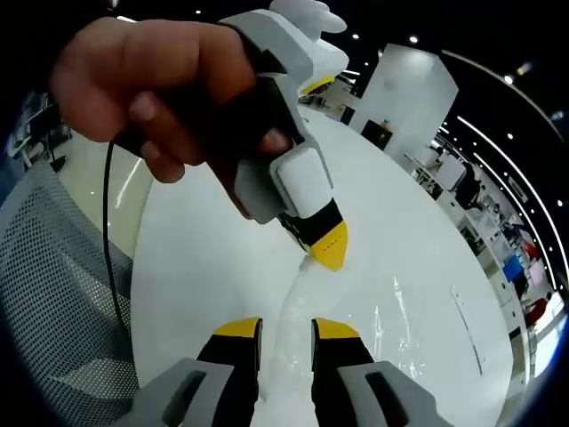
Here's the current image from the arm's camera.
the surface at (423, 199)/the surface at (195, 230) closer to camera:
The surface at (195, 230).
front-most of the surface at (441, 240), the surface at (257, 251):
The surface at (257, 251).
measured depth of the surface at (396, 277):
28.1 cm.
Euclidean the surface at (405, 278)–the surface at (441, 240):
36.0 cm.
